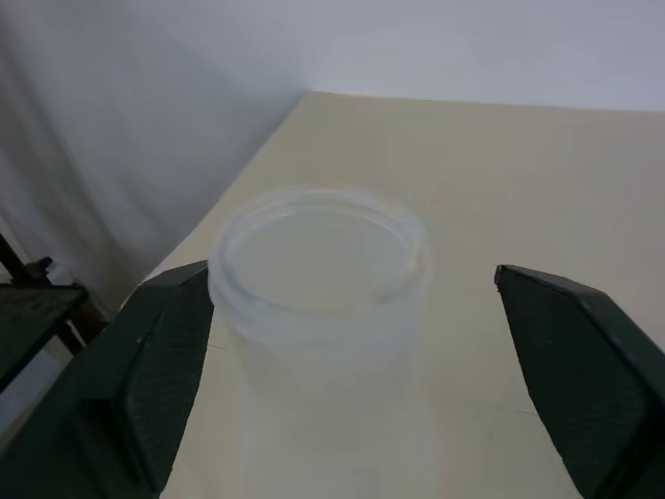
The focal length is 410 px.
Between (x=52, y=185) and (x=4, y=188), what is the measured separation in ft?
0.450

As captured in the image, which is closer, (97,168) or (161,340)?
(161,340)

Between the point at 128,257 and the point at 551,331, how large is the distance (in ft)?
3.180

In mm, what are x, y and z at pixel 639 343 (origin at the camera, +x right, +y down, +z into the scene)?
(48, 14, 63)

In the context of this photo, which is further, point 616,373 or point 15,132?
point 15,132

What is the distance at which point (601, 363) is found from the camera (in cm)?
6.5

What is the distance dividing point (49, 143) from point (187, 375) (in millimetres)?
913

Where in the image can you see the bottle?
(321, 301)

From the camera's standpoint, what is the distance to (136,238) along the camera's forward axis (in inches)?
34.17

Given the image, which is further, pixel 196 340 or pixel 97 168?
pixel 97 168

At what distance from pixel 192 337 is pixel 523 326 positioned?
0.230 ft

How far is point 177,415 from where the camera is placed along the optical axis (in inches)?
2.77

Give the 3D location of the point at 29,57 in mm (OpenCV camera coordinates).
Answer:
(-535, -342, 712)

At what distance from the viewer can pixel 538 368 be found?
0.269 feet

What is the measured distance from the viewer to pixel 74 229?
90.1 centimetres

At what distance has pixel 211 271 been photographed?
0.302ft

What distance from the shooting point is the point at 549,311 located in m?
0.080

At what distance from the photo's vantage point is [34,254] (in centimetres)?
100.1
